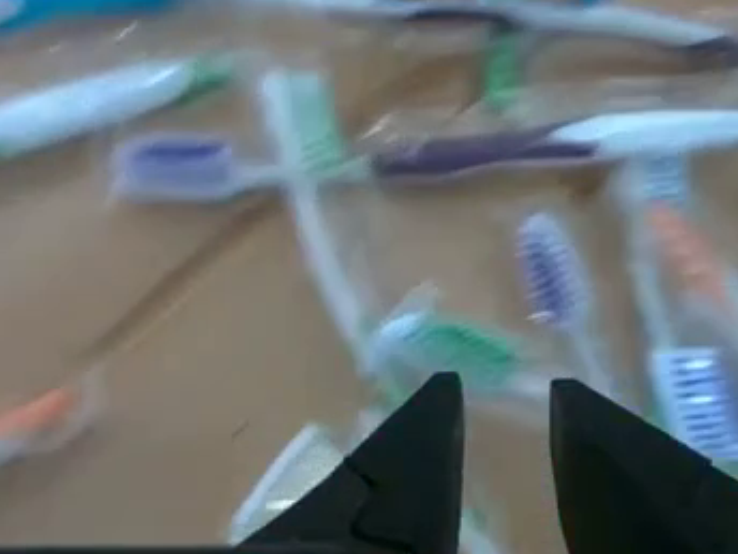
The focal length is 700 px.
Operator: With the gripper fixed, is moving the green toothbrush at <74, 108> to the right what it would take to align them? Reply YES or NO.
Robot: YES
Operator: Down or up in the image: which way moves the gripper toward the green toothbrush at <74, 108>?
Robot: up
